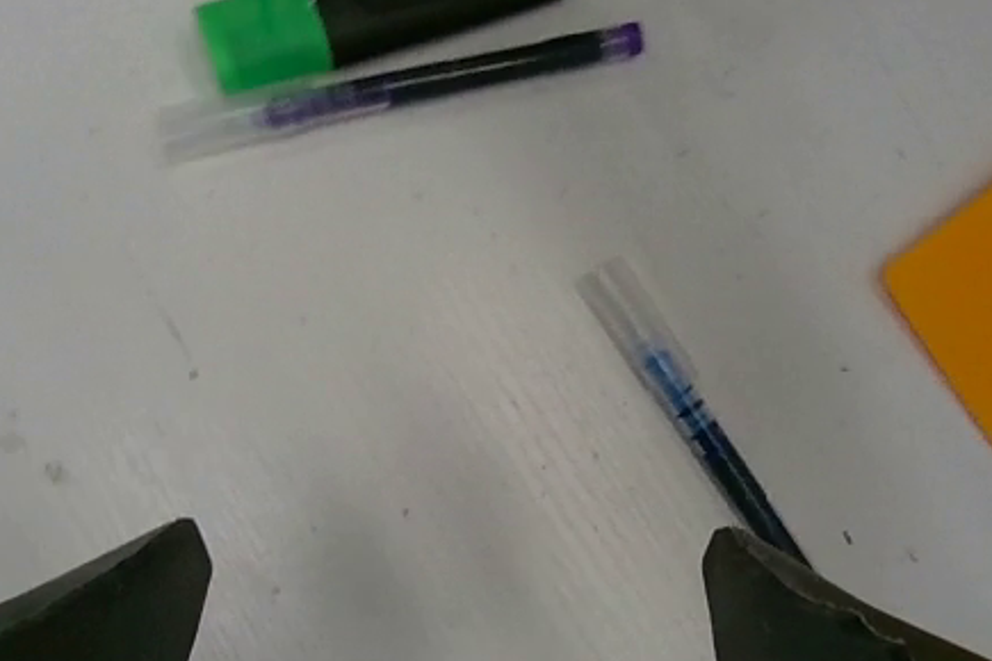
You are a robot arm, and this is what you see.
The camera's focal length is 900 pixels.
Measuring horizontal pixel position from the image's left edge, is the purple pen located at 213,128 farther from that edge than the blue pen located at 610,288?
no

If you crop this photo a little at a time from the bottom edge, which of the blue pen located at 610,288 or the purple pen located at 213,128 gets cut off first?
the blue pen

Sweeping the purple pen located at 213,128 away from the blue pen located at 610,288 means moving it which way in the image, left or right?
left

